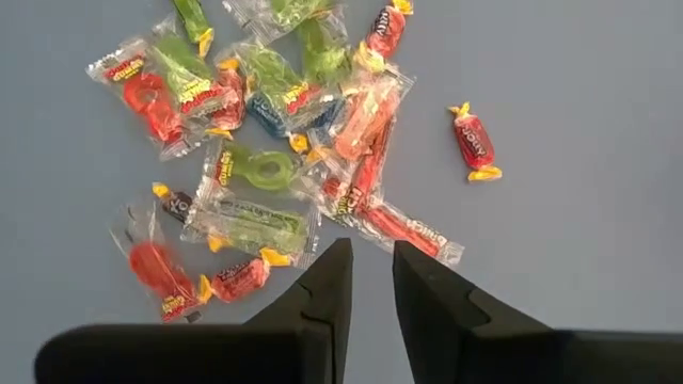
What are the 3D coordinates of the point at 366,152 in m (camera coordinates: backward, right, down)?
(-0.213, 0.014, -0.026)

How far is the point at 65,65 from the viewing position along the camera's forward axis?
21.1 cm

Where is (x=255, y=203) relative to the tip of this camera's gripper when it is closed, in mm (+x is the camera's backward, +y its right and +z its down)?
(-96, -63, -13)

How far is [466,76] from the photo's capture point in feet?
0.745

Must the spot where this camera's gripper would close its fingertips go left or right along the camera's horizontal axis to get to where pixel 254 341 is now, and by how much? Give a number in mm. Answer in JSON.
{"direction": "left", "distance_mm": 20}

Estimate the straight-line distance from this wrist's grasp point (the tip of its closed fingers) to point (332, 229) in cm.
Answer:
10.4

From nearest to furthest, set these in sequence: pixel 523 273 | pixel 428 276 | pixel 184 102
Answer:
pixel 428 276 → pixel 184 102 → pixel 523 273

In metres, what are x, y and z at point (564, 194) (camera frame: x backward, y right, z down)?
(-0.224, 0.144, 0.000)

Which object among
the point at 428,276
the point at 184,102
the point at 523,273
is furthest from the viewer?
the point at 523,273

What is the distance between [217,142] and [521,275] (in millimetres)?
206

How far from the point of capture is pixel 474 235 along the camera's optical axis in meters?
0.218

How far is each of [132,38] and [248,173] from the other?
114mm

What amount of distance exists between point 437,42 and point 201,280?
0.694ft

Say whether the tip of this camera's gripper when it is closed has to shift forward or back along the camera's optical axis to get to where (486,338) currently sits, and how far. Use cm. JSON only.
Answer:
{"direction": "back", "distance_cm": 5.6}

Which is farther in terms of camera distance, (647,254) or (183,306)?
(647,254)

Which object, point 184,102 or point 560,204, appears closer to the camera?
point 184,102

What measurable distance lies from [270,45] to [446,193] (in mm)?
145

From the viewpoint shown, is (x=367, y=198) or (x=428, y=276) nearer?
(x=428, y=276)

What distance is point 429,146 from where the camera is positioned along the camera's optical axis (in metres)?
0.221

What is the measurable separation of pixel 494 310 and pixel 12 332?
0.863 feet

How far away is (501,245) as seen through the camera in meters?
0.218

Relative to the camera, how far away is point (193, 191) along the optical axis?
0.208 meters

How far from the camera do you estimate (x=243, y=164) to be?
20.6 cm

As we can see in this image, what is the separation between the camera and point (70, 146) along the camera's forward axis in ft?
0.679

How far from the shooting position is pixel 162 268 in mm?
200

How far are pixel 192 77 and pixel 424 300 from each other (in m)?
0.186

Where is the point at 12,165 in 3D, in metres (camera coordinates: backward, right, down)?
(-0.204, -0.198, -0.017)
